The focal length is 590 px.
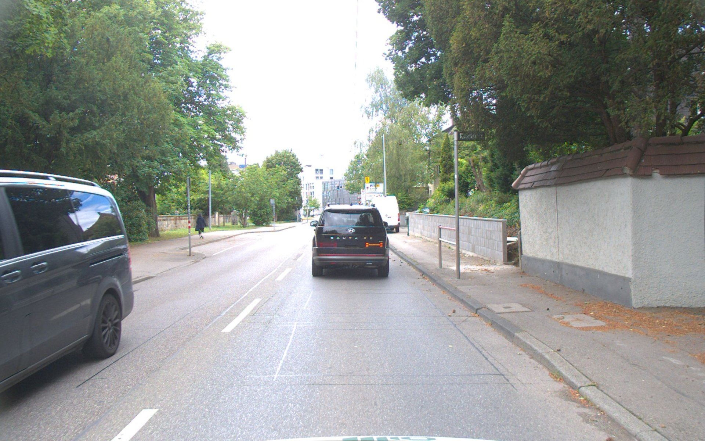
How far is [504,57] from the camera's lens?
25.8 feet

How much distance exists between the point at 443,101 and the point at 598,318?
1249cm

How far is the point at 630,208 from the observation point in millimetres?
8392

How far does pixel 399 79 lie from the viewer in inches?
766

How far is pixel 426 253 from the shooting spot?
63.8 feet

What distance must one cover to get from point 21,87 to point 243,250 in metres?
9.61

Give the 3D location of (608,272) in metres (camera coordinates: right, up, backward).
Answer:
(3.83, -0.81, -9.09)

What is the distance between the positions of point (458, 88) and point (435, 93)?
9.69 m

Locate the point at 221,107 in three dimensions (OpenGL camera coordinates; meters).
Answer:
(-9.45, 7.21, -41.06)

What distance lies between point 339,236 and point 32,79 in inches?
534

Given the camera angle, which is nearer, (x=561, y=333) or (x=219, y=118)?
(x=561, y=333)

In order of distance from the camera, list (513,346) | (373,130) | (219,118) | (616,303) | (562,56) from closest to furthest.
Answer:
(513,346)
(562,56)
(616,303)
(219,118)
(373,130)

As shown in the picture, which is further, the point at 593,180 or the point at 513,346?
the point at 593,180

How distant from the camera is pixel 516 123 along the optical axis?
10.9 metres

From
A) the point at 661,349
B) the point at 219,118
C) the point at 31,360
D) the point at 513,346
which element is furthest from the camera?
the point at 219,118

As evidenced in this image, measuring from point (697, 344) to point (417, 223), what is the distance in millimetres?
27628

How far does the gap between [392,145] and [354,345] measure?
52711 millimetres

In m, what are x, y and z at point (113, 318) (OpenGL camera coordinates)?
(-2.73, -1.08, -6.62)

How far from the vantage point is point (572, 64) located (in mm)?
7611

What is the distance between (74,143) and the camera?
2017 centimetres

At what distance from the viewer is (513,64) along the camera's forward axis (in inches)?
308

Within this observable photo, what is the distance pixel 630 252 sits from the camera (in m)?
8.44

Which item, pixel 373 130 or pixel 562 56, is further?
pixel 373 130
